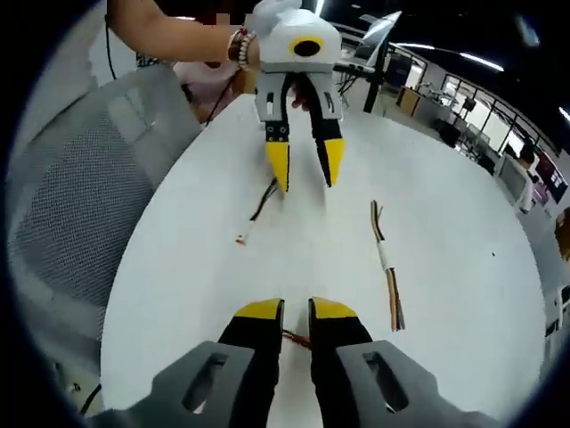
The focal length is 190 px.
From where the picture was taken, the point at (x=131, y=251) is about 15 centimeters away.
The straight-line distance between the point at (x=131, y=251) and the point at (x=285, y=324) is 18 centimeters.
Of the point at (x=393, y=128) and the point at (x=428, y=132), the lower depth value goes to the point at (x=393, y=128).
In camera coordinates, the point at (x=426, y=268) has a depth of 18 centimeters.
The point at (x=350, y=177) appears at a camera distance of 26 centimeters.
The estimated depth of the point at (x=285, y=324) from the camera is 14 centimeters.
